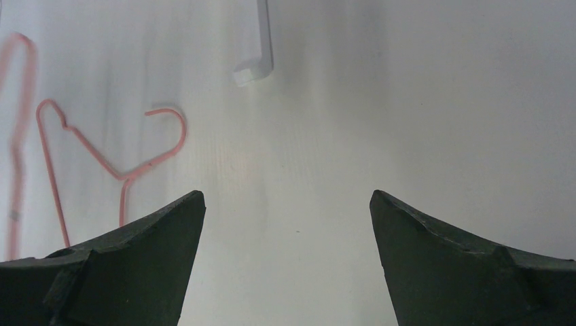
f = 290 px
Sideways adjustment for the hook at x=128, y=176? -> Should be 18.4 centimetres to the left.
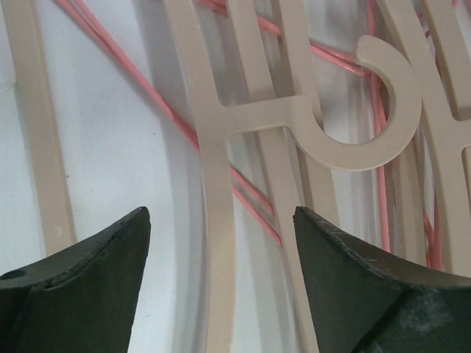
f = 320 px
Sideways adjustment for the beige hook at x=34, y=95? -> Should be 11.6 centimetres to the left.
